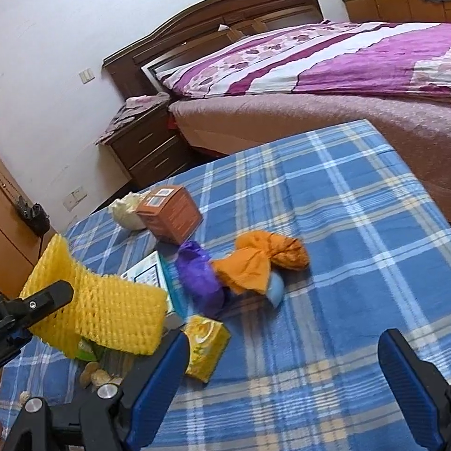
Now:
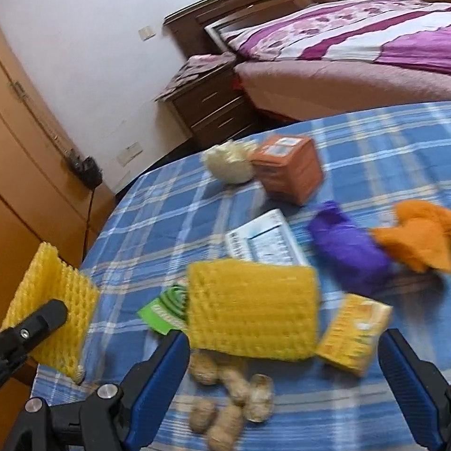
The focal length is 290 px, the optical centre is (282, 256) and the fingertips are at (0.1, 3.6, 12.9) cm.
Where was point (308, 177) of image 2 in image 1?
[182, 221]
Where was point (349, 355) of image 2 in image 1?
[190, 363]
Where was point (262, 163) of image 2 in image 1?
[144, 214]
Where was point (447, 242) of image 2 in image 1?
[268, 265]
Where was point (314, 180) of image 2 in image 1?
[189, 222]
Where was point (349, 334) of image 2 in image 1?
[191, 347]
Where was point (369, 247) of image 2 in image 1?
[210, 276]
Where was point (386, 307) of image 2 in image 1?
[218, 324]
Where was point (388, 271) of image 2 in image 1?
[225, 294]
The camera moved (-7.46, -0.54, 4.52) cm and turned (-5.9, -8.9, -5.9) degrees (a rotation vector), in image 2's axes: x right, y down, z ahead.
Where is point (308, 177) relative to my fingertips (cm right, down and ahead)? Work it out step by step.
Same point in image 1: (182, 221)
Lens distortion: too large to triangulate
Estimated depth ≈ 24.7 cm
Right of the camera ≈ 2.3 cm
Down from the camera ≈ -6.9 cm
Offset = (right, down, depth) - fingertips = (2.3, -6.9, 24.7) - (0.1, 3.6, 12.9) = (2.2, -10.5, 11.8) cm
Would the fingertips close on that exact spot? no
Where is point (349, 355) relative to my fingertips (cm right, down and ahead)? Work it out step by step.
Same point in image 1: (190, 363)
Lens distortion: too large to triangulate
Estimated depth ≈ 14.3 cm
Right of the camera ≈ 3.5 cm
Down from the camera ≈ 5.2 cm
Offset = (right, down, depth) - fingertips = (3.5, 5.2, 14.3) - (0.1, 3.6, 12.9) = (3.4, 1.6, 1.4) cm
Would the fingertips close on that exact spot? no
